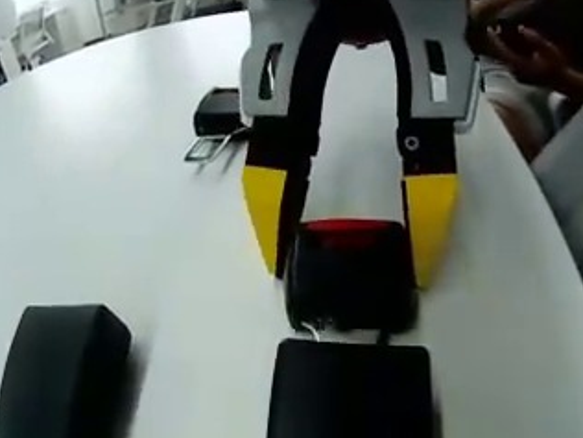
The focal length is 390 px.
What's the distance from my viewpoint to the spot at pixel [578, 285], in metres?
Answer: 0.159 metres
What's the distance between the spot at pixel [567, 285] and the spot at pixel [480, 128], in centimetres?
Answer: 15.0 centimetres
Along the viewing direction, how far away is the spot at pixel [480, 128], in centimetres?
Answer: 26.9 centimetres
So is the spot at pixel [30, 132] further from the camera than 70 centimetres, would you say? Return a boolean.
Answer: false
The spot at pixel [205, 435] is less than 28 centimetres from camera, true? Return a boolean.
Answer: true
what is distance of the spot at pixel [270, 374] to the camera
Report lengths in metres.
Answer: 0.141 metres
